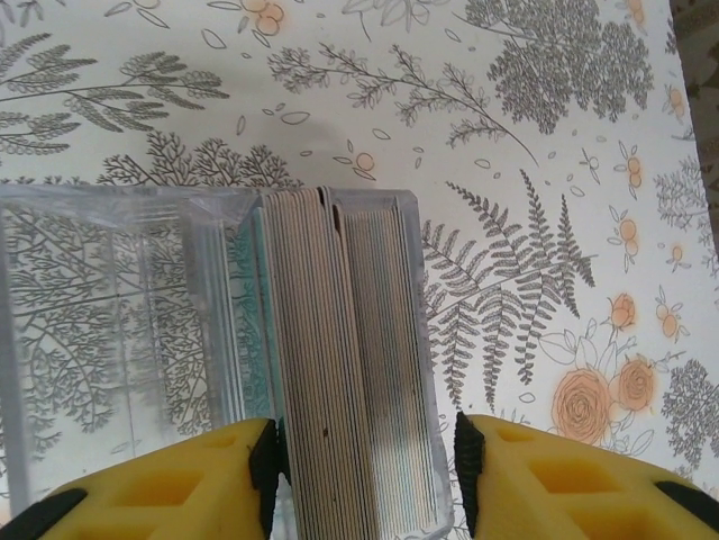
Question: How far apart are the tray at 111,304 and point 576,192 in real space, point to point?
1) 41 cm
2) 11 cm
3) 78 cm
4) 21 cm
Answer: 4

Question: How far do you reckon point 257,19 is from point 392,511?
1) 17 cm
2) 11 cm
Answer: 1

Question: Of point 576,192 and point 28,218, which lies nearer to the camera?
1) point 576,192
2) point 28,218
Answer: 2

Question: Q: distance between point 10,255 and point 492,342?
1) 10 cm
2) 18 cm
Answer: 2

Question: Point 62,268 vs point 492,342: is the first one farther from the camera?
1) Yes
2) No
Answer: 2

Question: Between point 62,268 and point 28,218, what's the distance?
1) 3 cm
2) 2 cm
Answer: 2

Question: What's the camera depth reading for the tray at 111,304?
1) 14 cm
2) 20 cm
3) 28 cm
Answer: 1

